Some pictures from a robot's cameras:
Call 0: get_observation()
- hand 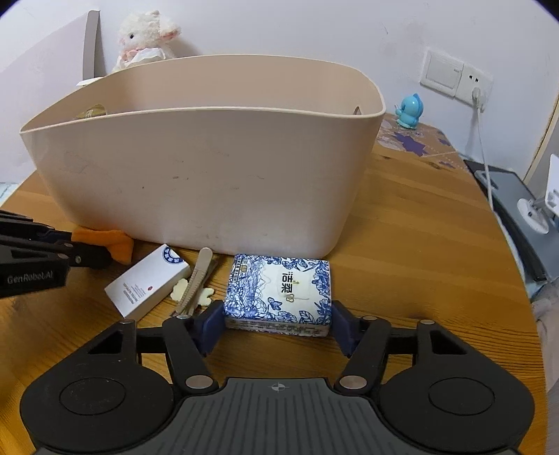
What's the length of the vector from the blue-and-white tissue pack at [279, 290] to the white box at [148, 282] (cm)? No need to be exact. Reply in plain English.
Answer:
The distance is about 9 cm.
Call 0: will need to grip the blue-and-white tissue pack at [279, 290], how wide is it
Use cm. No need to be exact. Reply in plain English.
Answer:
Something like 6 cm.
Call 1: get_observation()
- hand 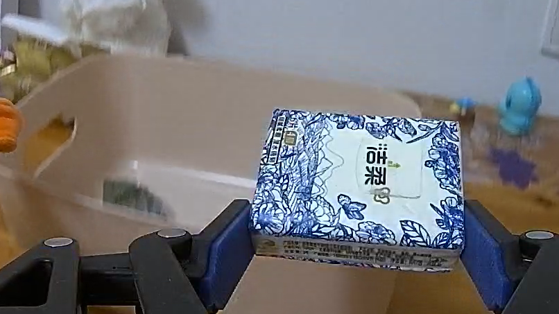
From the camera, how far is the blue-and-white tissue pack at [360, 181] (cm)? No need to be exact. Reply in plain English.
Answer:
The blue-and-white tissue pack at [360, 181] sits about 13 cm away.
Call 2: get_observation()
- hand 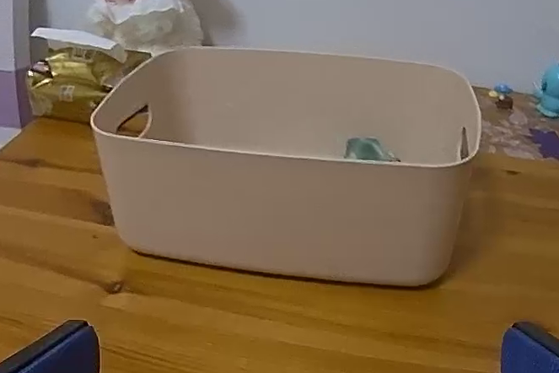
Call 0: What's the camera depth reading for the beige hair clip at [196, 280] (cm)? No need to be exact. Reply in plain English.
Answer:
It's roughly 17 cm from the lens.
